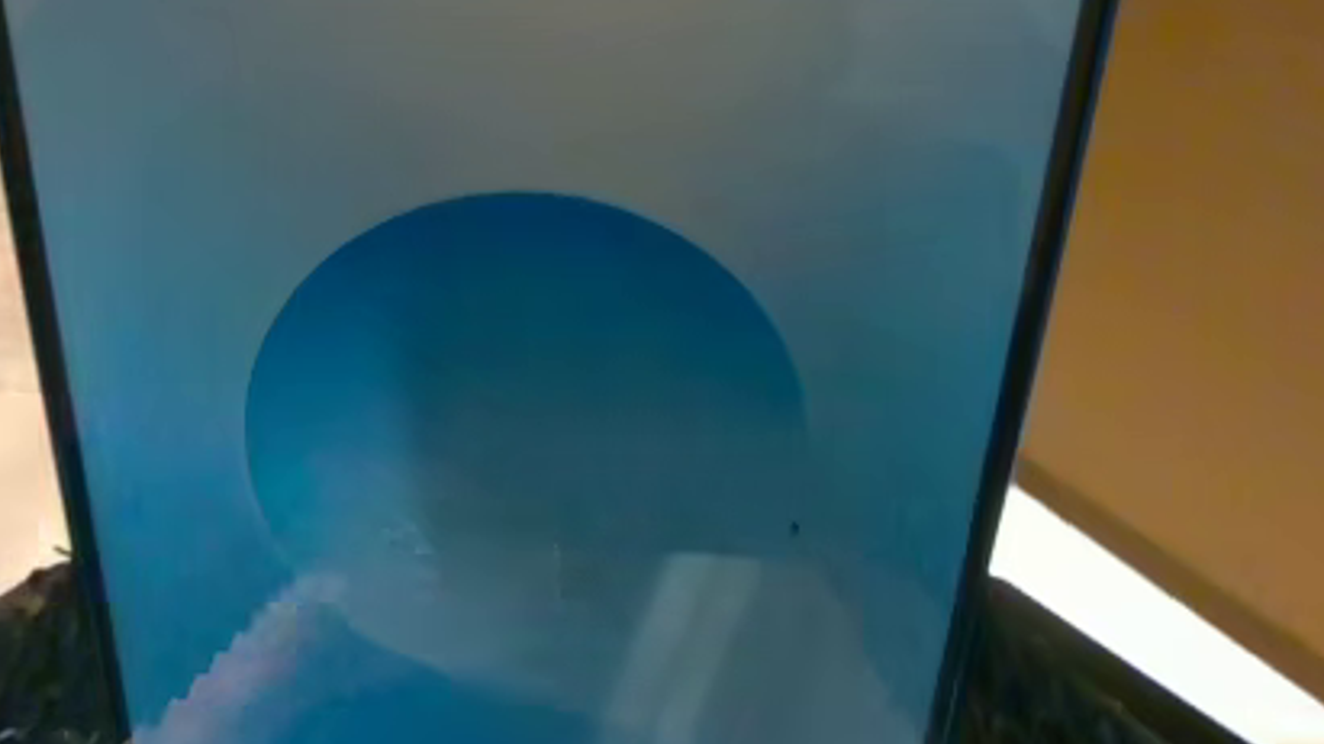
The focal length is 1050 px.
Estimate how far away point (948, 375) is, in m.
0.082
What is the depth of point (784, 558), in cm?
9.0
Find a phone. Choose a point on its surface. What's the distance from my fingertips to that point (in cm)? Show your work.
Where the fingertips would meet: pixel (545, 626), depth ≈ 9.5 cm
Phone: pixel (542, 72), depth ≈ 7.4 cm
Forward = object depth − fingertip depth = 7.4 − 9.5 = -2.1 cm
Right of the fingertips ≈ 0.0 cm
Down from the fingertips ≈ -4.7 cm
Distance = √(forward² + right² + down²) = √((-2.1)² + 0.0² + (-4.7)²) = 5.1 cm
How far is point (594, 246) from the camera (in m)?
0.079
